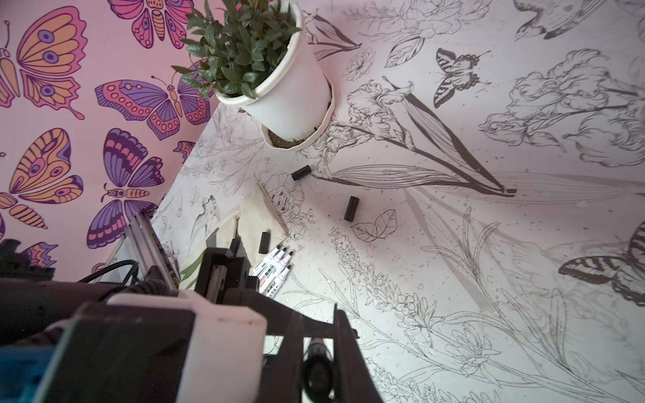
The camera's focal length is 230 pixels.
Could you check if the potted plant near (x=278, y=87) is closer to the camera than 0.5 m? Yep.
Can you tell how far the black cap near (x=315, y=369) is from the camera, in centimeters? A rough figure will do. About 8 cm.
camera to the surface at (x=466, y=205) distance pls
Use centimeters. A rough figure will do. I'd estimate 27 cm.
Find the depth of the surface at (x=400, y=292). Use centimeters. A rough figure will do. About 28 cm from the camera.
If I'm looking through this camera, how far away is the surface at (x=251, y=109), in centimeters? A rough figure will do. About 35 cm.
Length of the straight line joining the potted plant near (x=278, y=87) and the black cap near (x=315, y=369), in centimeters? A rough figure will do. Close to 31 cm.
